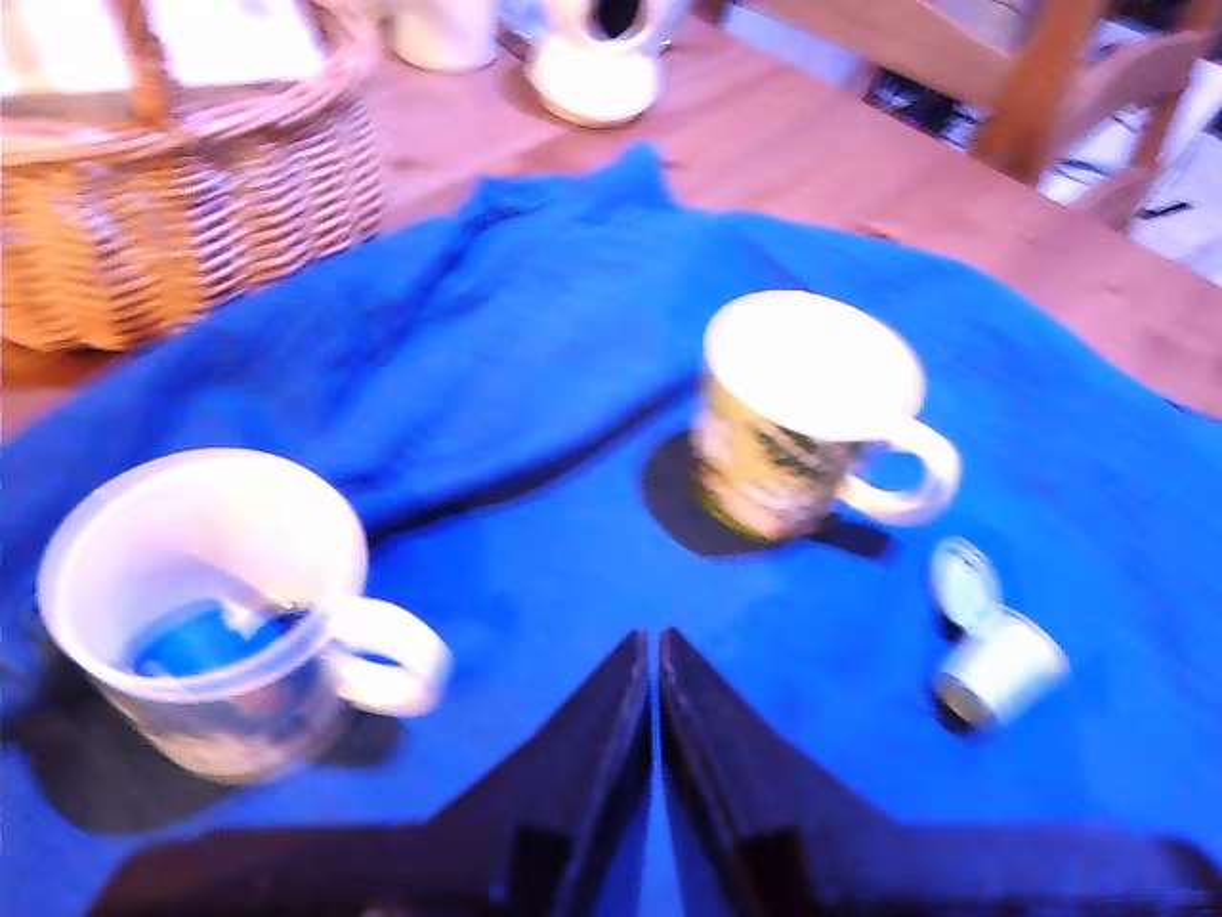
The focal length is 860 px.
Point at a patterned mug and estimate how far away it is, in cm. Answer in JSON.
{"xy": [812, 386], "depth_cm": 33.7}
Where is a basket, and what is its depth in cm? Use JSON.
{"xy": [146, 220], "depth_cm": 33.8}
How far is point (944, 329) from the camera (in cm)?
45.5
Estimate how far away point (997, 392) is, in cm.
43.7
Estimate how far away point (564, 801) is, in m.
0.081
